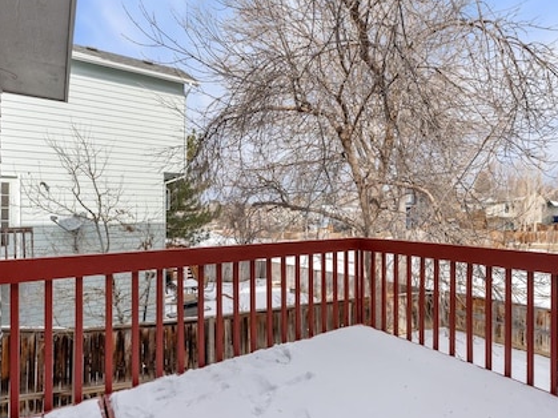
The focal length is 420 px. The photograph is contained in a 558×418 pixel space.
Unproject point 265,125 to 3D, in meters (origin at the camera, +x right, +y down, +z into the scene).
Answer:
(-0.14, -1.02, 5.24)

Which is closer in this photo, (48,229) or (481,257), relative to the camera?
(481,257)

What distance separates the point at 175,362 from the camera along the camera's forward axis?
17.3ft

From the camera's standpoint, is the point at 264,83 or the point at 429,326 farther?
the point at 429,326

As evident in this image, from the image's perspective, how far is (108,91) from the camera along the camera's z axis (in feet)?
30.5

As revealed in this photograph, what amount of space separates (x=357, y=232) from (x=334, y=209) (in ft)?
1.52

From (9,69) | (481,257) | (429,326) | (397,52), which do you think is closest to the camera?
(481,257)

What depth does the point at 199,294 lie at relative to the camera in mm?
3303

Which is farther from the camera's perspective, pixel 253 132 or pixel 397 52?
pixel 253 132

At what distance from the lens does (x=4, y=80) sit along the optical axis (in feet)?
16.9

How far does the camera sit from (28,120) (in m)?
8.71

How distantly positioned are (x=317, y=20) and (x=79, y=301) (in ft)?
12.8

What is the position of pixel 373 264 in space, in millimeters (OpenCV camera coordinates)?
(886, 513, 3828)

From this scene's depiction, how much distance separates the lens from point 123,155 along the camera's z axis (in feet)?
30.7

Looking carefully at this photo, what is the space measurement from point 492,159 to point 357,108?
179cm

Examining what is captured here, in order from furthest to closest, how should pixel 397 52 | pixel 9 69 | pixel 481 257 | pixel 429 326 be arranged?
pixel 429 326, pixel 9 69, pixel 397 52, pixel 481 257

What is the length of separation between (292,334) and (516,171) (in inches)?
145

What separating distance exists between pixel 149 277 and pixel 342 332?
667 centimetres

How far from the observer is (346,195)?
19.4 ft

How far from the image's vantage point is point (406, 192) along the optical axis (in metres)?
5.71

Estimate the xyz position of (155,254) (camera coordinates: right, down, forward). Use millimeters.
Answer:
(-790, 300, 2889)

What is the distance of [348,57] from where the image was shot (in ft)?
15.1

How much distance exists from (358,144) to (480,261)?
295 centimetres
